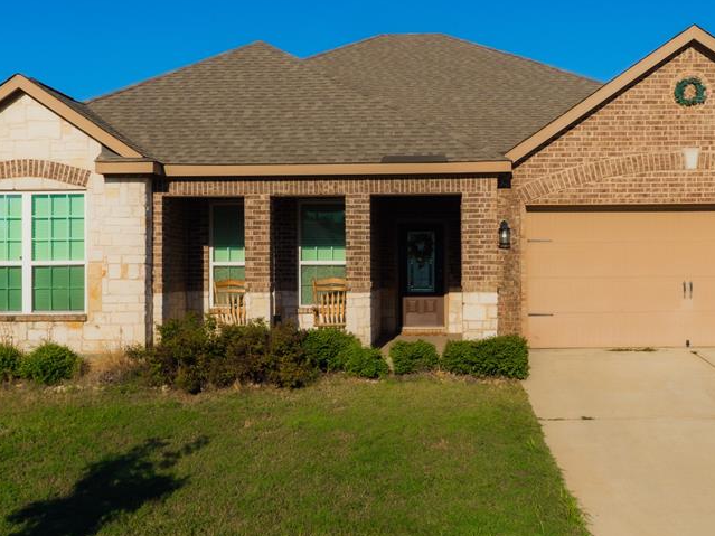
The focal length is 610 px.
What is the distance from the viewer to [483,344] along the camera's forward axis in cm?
887

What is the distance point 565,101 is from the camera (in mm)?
13598

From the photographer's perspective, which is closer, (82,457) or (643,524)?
(643,524)

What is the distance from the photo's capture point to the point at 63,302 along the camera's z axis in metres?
10.3

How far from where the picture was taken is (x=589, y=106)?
10.1 meters

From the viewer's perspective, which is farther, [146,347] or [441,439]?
[146,347]

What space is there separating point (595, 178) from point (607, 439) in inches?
209

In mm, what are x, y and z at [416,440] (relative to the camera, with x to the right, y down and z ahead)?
(627, 1788, 6368)

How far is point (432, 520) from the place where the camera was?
4639 millimetres

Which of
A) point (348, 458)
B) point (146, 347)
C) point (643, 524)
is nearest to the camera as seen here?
point (643, 524)

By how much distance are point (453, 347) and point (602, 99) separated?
5.05 meters

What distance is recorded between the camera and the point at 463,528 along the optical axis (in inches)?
177

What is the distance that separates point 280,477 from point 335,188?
554cm

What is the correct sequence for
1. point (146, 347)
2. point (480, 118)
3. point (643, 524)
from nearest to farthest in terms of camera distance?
point (643, 524) < point (146, 347) < point (480, 118)

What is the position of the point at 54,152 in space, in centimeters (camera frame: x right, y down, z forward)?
(-484, -186, 1020)

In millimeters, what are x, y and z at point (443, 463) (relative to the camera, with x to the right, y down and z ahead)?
(815, 1830, 5719)

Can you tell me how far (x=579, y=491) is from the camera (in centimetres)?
522

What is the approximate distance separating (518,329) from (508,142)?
3.64 m

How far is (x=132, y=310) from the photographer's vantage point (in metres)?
10.1

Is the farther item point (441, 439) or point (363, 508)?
point (441, 439)

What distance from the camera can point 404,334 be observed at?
12737 millimetres

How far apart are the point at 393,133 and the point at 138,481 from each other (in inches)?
271

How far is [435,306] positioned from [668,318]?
459 cm
